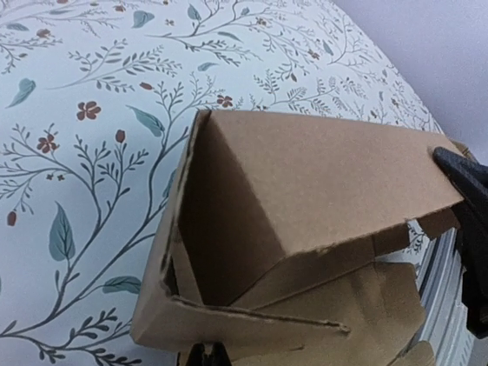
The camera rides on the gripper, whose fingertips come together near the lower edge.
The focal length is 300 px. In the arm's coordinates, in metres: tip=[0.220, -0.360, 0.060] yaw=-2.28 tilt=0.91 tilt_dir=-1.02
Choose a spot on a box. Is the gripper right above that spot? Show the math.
Box: pixel (280, 217)
Where the gripper would land: (166, 346)
Offset right in the picture ≈ -0.003 m
Offset up in the picture ≈ 0.034 m
Picture right, in the arm's axes = (cos(yaw), sin(yaw)) = (cos(-2.28), sin(-2.28)) = (-0.651, -0.759)
Picture up, in the arm's axes = (-sin(yaw), cos(yaw)) = (0.759, -0.651)
Move = offset right × picture right + offset up × picture up = -0.003 × (-0.651, -0.759) + 0.034 × (0.759, -0.651) = (0.028, -0.020) m
Target = tip + move = (0.220, -0.360) + (0.028, -0.020) = (0.248, -0.380) m
Distance to move = √(0.028² + (-0.020)²) = 0.034 m
Lined up (within 0.02 m)? 0.034 ≥ 0.02, so no
